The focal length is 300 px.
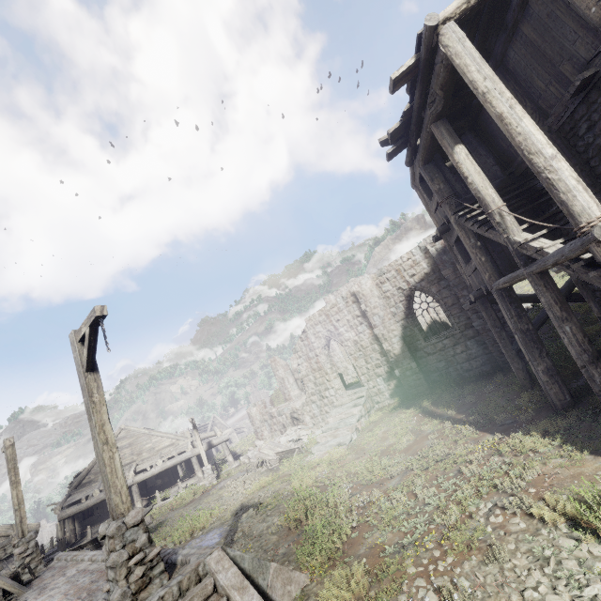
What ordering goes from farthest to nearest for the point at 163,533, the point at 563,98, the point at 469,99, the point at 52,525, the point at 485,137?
the point at 52,525 → the point at 163,533 → the point at 485,137 → the point at 469,99 → the point at 563,98

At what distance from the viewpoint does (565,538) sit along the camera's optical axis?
4.32m

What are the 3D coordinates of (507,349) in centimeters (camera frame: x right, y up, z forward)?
(767, -183, 1113)

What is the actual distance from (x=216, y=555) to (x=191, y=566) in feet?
1.34

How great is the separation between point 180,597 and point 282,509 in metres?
6.68

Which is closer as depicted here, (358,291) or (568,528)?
(568,528)

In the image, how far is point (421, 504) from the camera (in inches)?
272

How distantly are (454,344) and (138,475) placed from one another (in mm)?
23314

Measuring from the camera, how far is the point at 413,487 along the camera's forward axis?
7.70 metres

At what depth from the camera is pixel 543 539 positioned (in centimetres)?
453

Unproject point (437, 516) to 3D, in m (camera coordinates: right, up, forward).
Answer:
(2.76, -4.36, 6.07)

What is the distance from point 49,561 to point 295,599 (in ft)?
38.2

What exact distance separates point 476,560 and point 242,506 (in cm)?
1080

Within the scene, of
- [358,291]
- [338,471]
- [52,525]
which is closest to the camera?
[338,471]

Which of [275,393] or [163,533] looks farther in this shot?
[275,393]

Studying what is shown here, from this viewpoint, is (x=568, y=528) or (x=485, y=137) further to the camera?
(x=485, y=137)

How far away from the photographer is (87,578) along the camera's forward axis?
714cm

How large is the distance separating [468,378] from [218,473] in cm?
1921

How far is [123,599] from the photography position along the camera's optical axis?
457 centimetres

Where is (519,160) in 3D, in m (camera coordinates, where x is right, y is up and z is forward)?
(6.65, 4.26, 9.12)

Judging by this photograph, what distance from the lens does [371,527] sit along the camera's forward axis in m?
6.92

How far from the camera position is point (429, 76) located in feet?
26.4

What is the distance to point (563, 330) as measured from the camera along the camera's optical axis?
6887 mm
